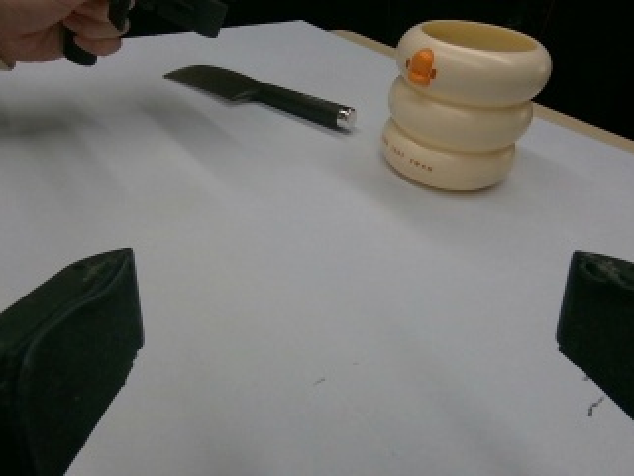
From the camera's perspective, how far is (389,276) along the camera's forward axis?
0.803ft

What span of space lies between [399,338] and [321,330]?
3.8 centimetres

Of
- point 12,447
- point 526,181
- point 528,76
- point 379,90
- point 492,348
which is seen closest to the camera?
point 12,447

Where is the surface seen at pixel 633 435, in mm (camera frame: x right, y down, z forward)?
(133, 83, 181)

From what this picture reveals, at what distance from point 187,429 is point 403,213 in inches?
7.53

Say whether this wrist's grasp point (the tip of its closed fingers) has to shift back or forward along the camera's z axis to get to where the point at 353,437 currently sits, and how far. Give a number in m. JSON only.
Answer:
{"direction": "forward", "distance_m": 0.059}

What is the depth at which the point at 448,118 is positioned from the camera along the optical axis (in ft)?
0.923

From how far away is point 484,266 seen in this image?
0.258 metres

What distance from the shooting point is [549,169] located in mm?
360

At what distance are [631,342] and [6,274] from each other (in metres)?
0.266

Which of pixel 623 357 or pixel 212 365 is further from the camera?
pixel 212 365

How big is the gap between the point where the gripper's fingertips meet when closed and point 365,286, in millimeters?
128

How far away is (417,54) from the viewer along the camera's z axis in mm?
275

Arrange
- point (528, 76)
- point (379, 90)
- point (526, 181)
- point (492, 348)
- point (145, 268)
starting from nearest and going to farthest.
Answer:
point (492, 348) → point (145, 268) → point (528, 76) → point (526, 181) → point (379, 90)

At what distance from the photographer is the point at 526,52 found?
0.268 metres

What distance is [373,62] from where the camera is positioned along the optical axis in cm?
54.9

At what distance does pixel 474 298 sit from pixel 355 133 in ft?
0.658

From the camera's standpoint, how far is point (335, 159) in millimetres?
345

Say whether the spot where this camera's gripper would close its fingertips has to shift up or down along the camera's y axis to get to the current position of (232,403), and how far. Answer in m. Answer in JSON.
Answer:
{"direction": "down", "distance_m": 0.063}

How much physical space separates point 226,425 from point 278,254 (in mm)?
105

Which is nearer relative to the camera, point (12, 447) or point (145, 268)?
point (12, 447)

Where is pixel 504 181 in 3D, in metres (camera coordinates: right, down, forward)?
(0.147, -0.044, 0.339)

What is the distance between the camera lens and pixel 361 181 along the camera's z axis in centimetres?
32.2

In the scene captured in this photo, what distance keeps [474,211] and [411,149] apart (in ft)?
0.204

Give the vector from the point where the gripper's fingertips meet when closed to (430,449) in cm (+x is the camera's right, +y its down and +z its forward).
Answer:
(3.7, 7.7, 5.8)

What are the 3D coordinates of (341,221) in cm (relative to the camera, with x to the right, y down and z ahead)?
(1.6, -1.1, 28.2)
